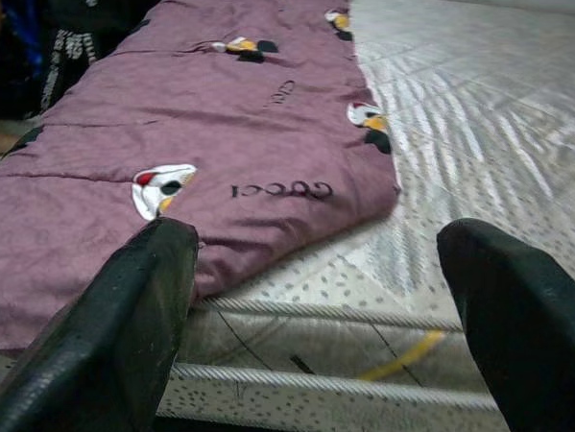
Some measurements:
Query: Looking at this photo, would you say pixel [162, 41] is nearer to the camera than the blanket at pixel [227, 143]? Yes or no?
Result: No.
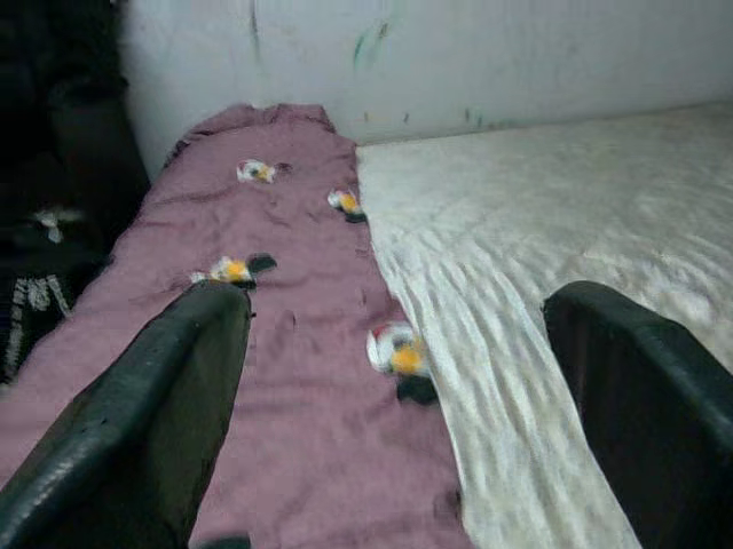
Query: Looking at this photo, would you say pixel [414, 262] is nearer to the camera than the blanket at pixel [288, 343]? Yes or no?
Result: No.
